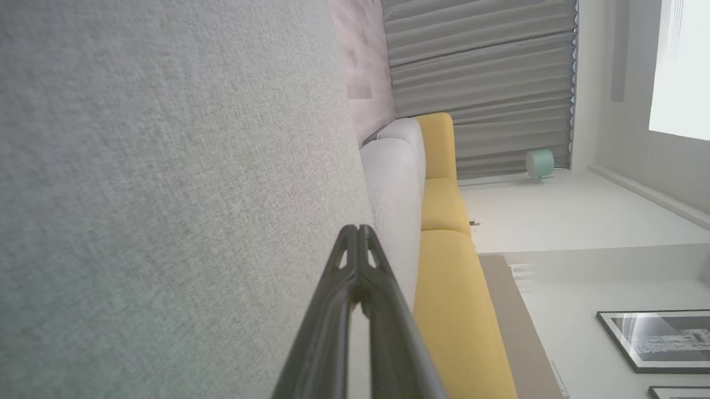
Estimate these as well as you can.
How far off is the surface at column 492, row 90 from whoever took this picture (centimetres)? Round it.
317 cm.
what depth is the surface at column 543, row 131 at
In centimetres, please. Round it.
It's about 320 cm away.
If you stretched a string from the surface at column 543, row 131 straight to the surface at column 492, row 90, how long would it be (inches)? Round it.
Best guess: 31 in.
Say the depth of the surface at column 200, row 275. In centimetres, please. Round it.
Maybe 14 cm.
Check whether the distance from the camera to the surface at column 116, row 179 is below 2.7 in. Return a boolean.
false
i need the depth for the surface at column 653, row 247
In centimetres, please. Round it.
Close to 163 cm.
